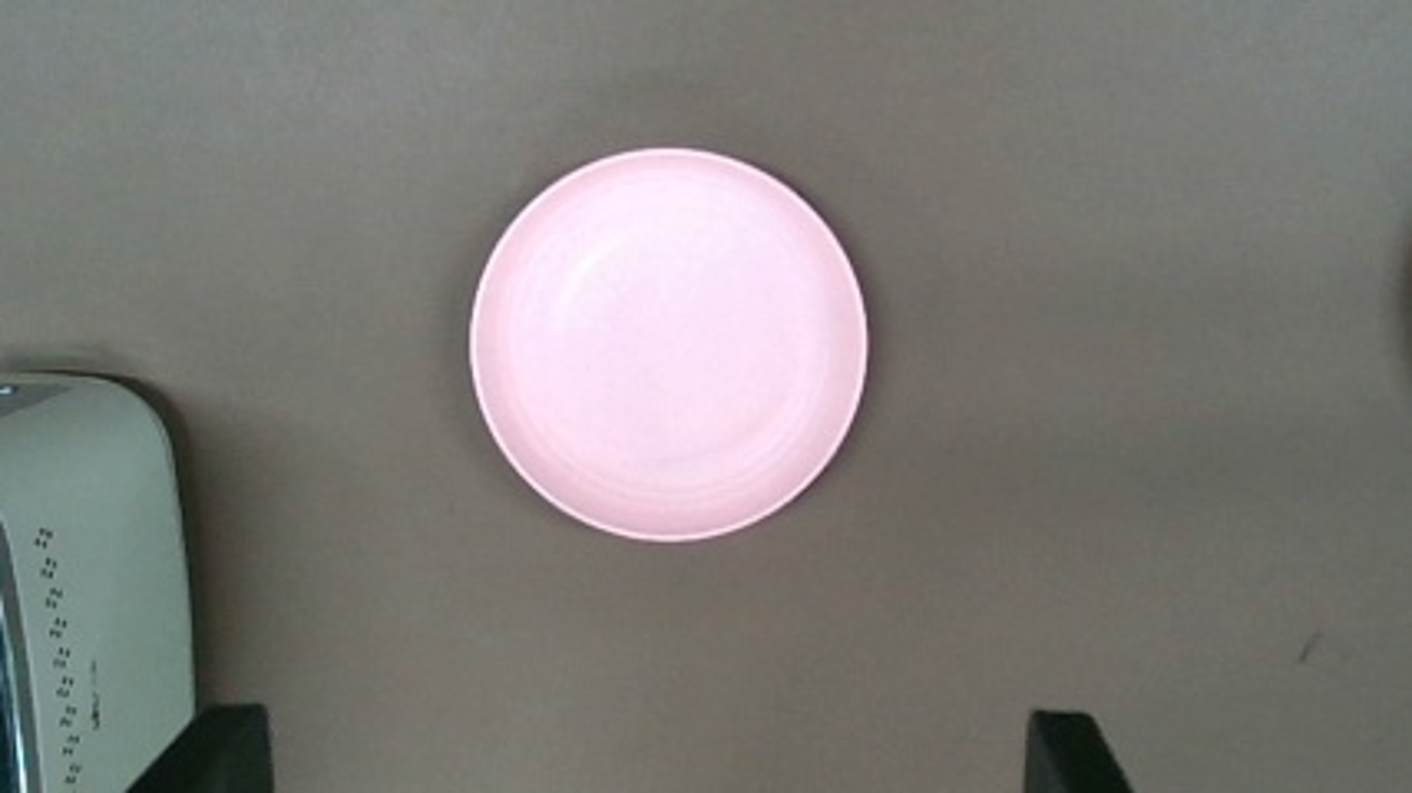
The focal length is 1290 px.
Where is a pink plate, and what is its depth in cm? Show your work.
Pixel: (669, 308)
Opposite edges: (471, 345), (864, 345)
Size in pixels = 864 - 471 = 393 px
Physical size ≈ 19.9 cm
Distance = focal length · physical size / size in pixels = 1290 · 19.9 / 393 = 65.3 cm
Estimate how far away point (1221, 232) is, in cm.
66.8
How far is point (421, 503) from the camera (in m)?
0.68
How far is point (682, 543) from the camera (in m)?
0.69
